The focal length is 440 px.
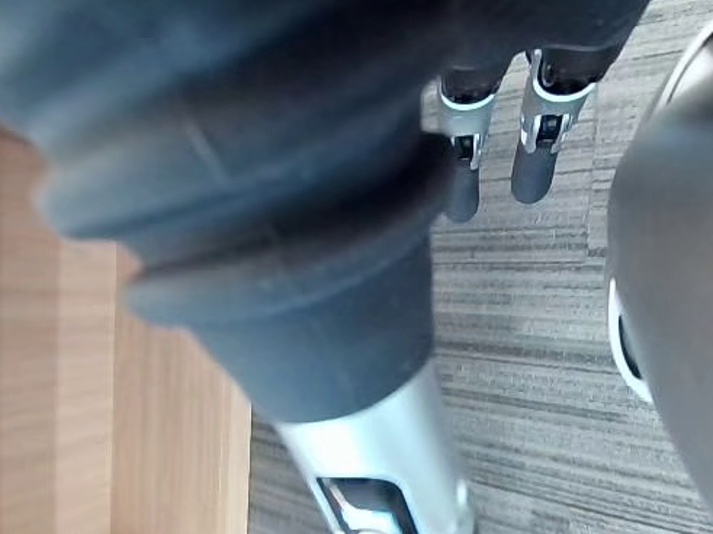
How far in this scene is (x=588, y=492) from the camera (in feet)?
1.61

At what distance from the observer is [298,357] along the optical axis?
0.07 m

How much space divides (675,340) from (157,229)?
0.320ft

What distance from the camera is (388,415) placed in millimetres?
96

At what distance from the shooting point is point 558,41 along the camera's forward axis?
0.06m

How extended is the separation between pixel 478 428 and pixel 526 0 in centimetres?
58.8

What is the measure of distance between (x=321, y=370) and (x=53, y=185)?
0.157 feet

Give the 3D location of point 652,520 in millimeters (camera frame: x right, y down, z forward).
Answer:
(336, 287, 453)

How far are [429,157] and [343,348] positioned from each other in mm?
35

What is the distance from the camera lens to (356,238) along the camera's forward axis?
55 mm

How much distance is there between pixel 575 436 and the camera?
1.652ft

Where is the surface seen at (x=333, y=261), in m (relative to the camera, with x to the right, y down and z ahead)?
(-0.003, -0.001, 0.054)

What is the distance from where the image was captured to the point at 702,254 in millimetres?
73

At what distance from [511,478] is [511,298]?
0.24 meters

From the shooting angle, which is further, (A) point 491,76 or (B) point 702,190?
(A) point 491,76

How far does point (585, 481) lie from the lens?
49.3 centimetres

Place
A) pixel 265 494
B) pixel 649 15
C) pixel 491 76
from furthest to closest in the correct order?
pixel 265 494 > pixel 649 15 > pixel 491 76

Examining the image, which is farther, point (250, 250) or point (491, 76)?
point (491, 76)

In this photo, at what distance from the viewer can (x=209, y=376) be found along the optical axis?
0.79 meters

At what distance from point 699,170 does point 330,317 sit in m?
0.07

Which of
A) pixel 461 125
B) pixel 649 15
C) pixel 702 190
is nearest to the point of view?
pixel 702 190

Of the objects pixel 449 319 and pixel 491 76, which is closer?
pixel 491 76

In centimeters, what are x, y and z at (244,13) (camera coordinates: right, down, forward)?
(-1.1, -2.5, 4.6)
